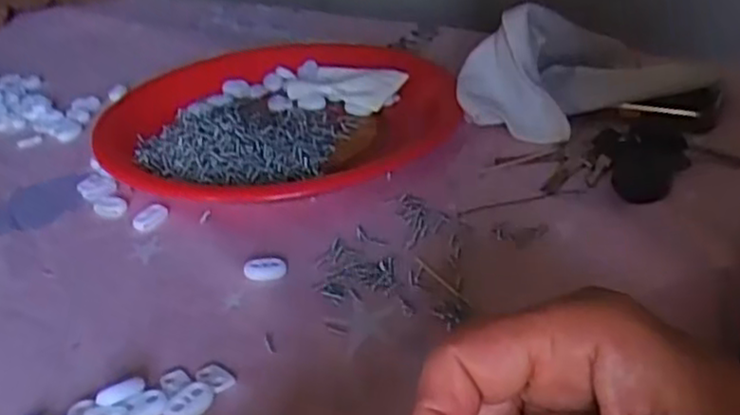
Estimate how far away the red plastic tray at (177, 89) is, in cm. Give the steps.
Opposite edges: (92, 149), (455, 96)
Actual size ≈ 27.1 cm
Size in the image = √((455 - 92)² + (149 - 96)²) = 367 px
Focal length ≈ 750 px
Distance = focal length · actual size / size in the image = 750 · 27.1 / 367 = 55.4 cm
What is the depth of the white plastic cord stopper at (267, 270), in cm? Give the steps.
Opposite edges: (243, 271), (287, 266)
Actual size ≈ 2.4 cm
Size in the image = √((287 - 243)² + (271 - 266)²) = 44 px
Distance = focal length · actual size / size in the image = 750 · 2.4 / 44 = 40.9 cm
